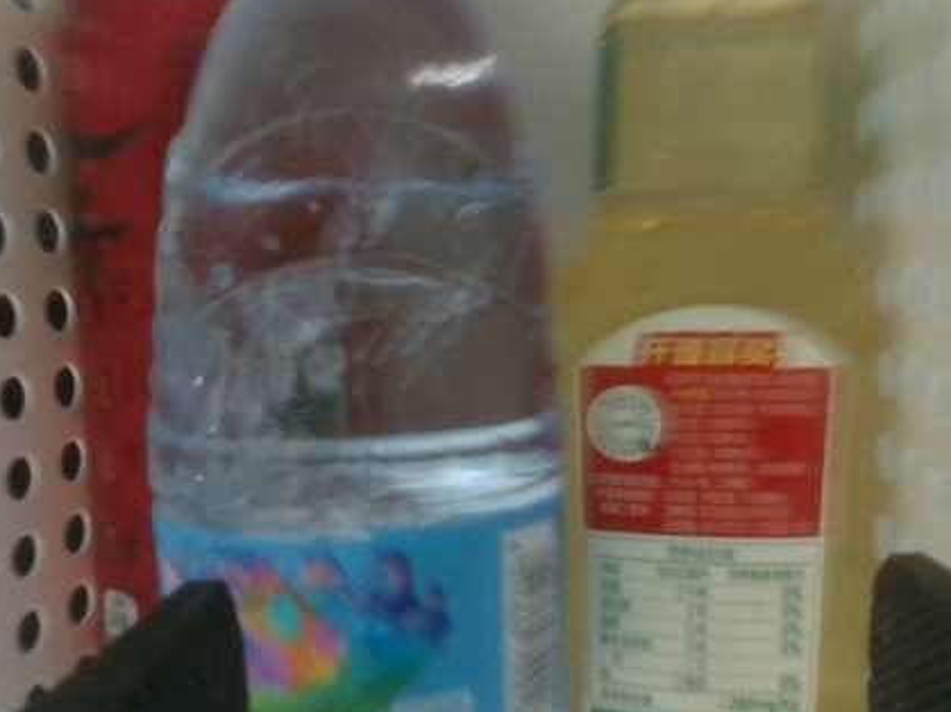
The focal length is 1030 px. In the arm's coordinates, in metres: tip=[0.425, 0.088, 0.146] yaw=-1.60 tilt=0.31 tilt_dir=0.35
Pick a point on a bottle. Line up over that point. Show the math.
Bottle: at (359, 420)
Going straight down, the gripper lands at: (609, 501)
Offset right in the image ≈ -0.039 m
Offset up in the image ≈ 0.023 m
Image right, in the arm's axes = (cos(yaw), sin(yaw)) = (cos(-1.60), sin(-1.60)) = (-0.029, -1.000)
Image up, in the arm's axes = (-sin(yaw), cos(yaw)) = (1.000, -0.029)
Move = offset right * image right + offset up * image up = -0.039 * (-0.029, -1.000) + 0.023 * (1.000, -0.029) = (0.024, 0.038) m
New position = tip + move = (0.425, 0.088) + (0.024, 0.038) = (0.449, 0.126) m
Length of the move = sqrt(0.024^2 + 0.038^2) = 0.045 m
Already lined up (within 0.02 m)? 0.045 >= 0.02, so no
